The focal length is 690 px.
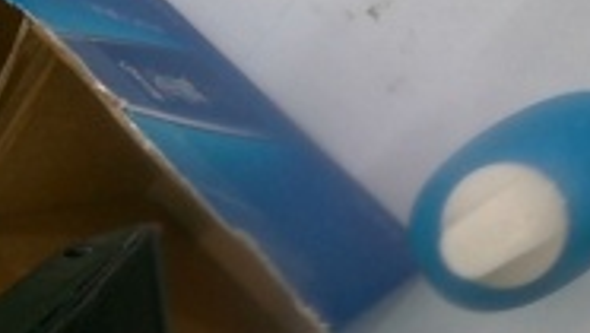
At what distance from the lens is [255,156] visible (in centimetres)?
30.1

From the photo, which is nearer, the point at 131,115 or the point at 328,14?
the point at 131,115

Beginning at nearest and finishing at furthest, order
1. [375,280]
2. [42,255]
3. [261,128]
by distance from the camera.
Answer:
[375,280] → [42,255] → [261,128]

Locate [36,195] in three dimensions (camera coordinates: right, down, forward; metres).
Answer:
(-0.114, 0.014, 0.331)

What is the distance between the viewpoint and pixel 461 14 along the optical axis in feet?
1.18

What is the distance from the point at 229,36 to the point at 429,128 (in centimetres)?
12.6

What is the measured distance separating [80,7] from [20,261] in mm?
106

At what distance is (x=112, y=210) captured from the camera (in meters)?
0.38

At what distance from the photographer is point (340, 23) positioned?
0.38 meters

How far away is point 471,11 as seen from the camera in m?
0.36

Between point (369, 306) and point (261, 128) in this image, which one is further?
point (261, 128)

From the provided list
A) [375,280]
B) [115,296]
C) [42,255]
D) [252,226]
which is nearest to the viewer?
[115,296]

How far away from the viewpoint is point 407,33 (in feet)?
1.21

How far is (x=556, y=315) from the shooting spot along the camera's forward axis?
1.147 feet

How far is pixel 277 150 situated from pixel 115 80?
9.1 cm

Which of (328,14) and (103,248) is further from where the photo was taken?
(328,14)

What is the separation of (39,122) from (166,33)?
0.273 ft

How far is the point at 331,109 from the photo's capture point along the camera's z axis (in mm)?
387

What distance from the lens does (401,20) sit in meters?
0.37

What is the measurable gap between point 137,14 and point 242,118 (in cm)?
7.2

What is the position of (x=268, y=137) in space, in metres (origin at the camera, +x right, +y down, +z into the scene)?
(-0.011, -0.013, 0.336)

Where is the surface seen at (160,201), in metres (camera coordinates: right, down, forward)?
(-0.076, 0.021, 0.418)

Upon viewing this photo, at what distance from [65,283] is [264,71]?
1.059 ft
